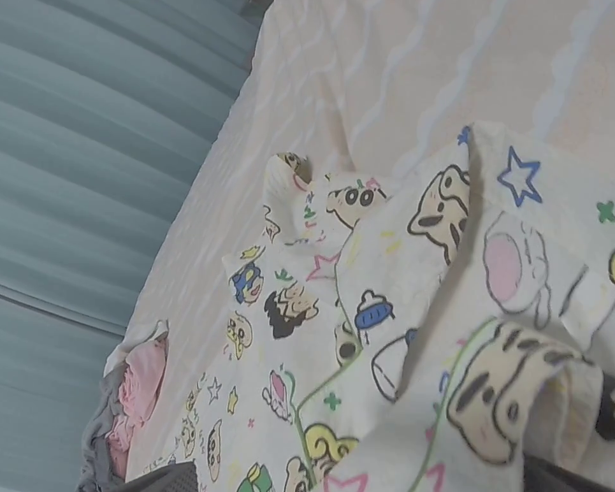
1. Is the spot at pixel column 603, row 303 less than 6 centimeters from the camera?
nope
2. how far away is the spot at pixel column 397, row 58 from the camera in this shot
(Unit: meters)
0.259 meters
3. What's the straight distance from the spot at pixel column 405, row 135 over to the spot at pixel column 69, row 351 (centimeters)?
187.6 centimeters
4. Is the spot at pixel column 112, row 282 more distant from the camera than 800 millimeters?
yep
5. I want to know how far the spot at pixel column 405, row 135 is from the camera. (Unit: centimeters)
22.3 centimeters
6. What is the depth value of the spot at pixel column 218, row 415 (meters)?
0.280 meters
